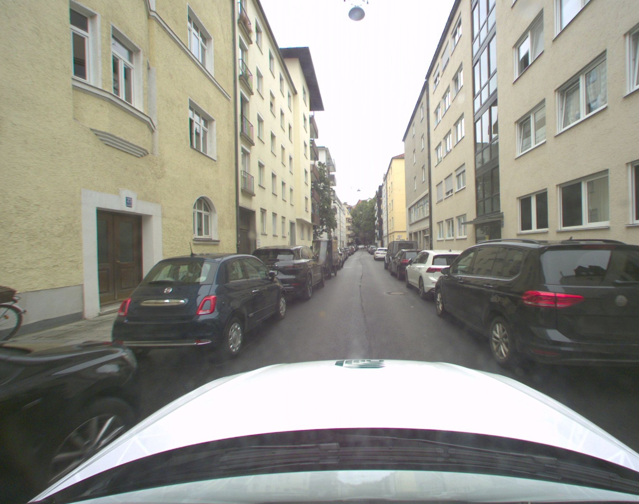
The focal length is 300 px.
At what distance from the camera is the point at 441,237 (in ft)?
67.5

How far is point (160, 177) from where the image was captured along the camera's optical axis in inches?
367

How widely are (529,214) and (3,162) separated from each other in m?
13.0

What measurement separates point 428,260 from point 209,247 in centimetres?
816

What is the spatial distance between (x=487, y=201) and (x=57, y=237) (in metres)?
15.5

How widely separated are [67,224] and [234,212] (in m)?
8.01

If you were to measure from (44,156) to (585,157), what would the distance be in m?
11.8

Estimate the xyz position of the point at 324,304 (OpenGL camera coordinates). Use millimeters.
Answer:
(185, -1373, -8045)

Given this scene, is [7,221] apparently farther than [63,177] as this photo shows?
No

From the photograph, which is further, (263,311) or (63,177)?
(63,177)

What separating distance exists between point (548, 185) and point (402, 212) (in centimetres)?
4301

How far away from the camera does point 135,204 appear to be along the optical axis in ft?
27.4

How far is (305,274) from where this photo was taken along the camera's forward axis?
8.74 m

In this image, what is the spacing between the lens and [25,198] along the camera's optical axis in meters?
5.85

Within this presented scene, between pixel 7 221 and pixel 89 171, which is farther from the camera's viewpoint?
pixel 89 171

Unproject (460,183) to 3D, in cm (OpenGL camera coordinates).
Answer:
(851, 407, -1701)

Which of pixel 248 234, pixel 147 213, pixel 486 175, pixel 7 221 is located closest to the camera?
pixel 7 221

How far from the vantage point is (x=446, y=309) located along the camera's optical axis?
6.03m

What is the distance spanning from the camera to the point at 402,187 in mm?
50217

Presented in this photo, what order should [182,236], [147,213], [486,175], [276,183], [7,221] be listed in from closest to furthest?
[7,221] → [147,213] → [182,236] → [486,175] → [276,183]

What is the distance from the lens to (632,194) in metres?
5.60

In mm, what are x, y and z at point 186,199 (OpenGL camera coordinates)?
(-4357, 1751, -10649)

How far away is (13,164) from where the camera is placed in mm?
5682
